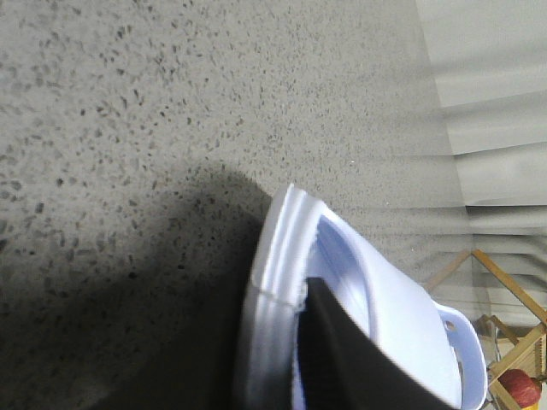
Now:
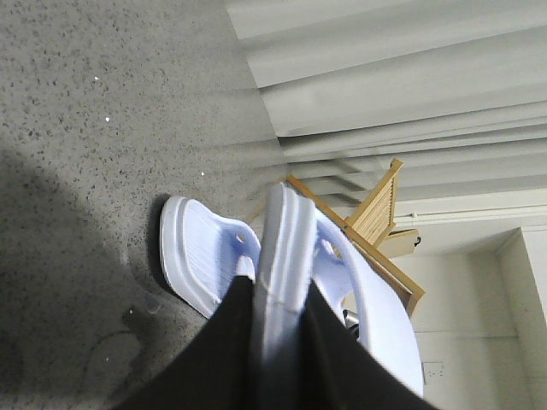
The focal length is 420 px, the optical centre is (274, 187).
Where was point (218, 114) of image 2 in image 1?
[421, 185]
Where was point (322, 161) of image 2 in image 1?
[515, 237]
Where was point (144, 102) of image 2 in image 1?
[371, 180]
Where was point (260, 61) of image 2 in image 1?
[459, 129]
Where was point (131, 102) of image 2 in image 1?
[363, 182]
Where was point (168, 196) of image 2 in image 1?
hidden
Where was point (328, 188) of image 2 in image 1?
[518, 267]
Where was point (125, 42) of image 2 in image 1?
[363, 125]
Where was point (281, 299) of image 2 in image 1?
moved
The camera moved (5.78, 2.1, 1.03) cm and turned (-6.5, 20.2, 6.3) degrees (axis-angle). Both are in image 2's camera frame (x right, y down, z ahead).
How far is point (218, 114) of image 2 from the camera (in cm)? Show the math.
Match in image 1: (421, 185)
Lens distortion: small
Without the rotation = (421, 185) rotated by (6.5, -20.2, -6.3) degrees = (264, 131)
Disparity in x = 264 - 218 = 46 px
Pixels from centre = 264 - 274 = -10 px
Depth = (focal length · move right - pixels from centre · move ahead) / disparity = (420 · 5.78 - (-10) · 1.03) / 46 = (2427.6 - (-10.3)) / 46 = 2437.9 / 46 = 53.0 cm
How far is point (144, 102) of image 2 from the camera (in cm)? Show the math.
Match in image 1: (371, 180)
Lens distortion: small
Without the rotation = (371, 180) rotated by (6.5, -20.2, -6.3) degrees = (217, 130)
Disparity in x = 217 - 144 = 73 px
Pixels from centre = 217 - 274 = -57 px
Depth = (focal length · move right - pixels from centre · move ahead) / disparity = (420 · 5.78 - (-57) · 1.03) / 73 = (2427.6 - (-58.71)) / 73 = 2486.31 / 73 = 34.1 cm
